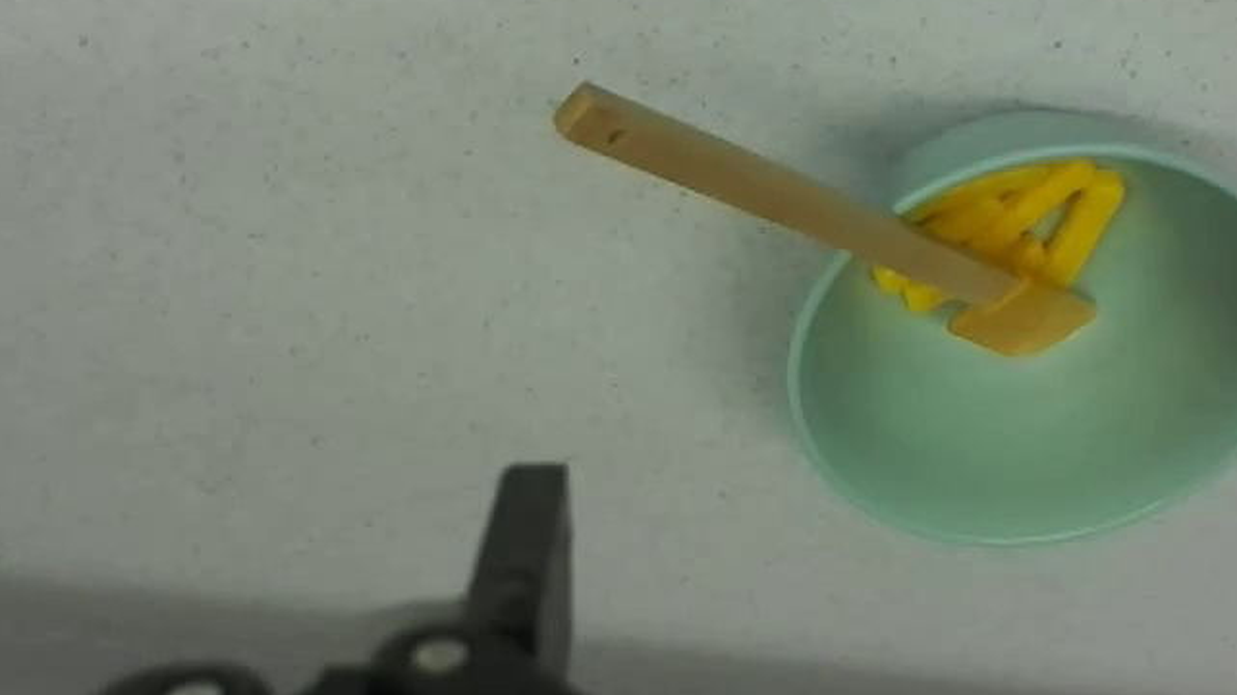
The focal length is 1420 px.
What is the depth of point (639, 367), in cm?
56.8
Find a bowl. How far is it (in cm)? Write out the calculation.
Pixel: (994, 448)
Edges: (916, 534), (1179, 154)
Apparent size = √((1179 - 916)² + (534 - 154)²) = 462 px
True size ≈ 16.3 cm
Distance = focal length × true size / apparent size = 1420 × 16.3 / 462 = 50.1 cm
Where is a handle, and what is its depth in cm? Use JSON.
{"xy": [599, 120], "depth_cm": 31.5}
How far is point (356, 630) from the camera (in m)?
0.664
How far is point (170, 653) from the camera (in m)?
0.671
